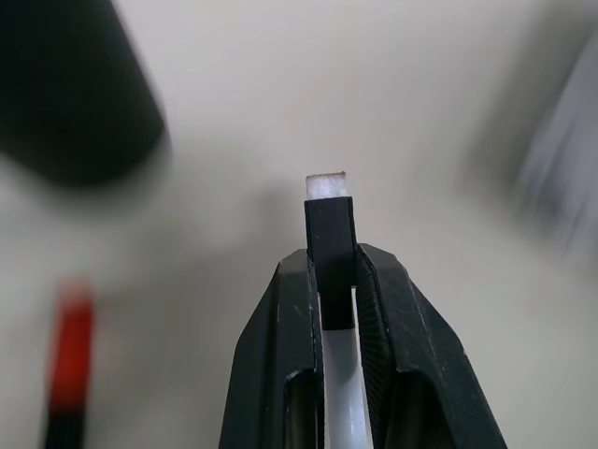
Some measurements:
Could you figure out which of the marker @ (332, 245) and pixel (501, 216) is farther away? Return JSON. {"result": "pixel (501, 216)"}
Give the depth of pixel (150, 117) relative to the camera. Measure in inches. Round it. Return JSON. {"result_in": 6}
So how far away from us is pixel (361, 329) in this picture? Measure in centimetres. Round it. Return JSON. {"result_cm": 8}
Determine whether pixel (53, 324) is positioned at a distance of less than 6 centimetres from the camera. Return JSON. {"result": false}
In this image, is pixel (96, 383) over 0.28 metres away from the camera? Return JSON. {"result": false}
